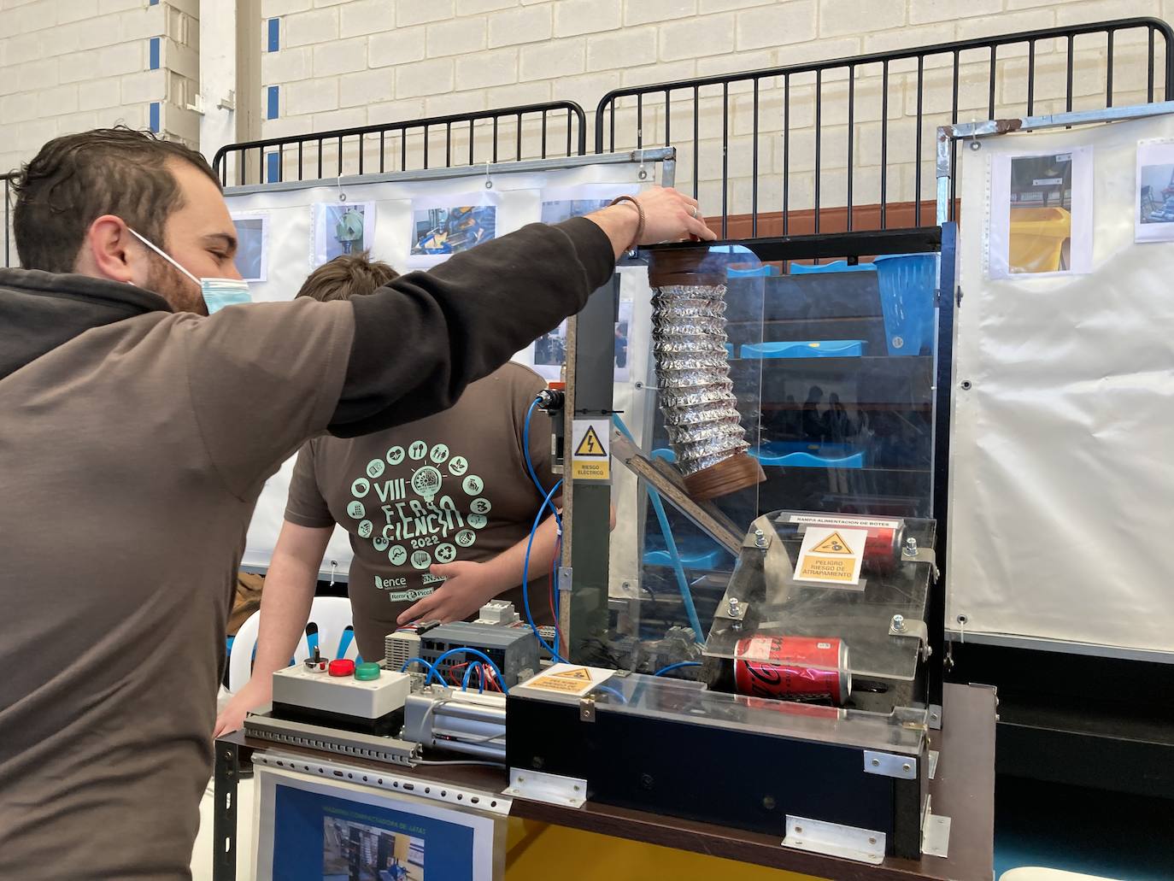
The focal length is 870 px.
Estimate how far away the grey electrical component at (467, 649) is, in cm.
104.4
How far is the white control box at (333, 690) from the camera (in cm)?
96.5
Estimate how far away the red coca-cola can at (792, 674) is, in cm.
86.5
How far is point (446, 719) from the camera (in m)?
0.922
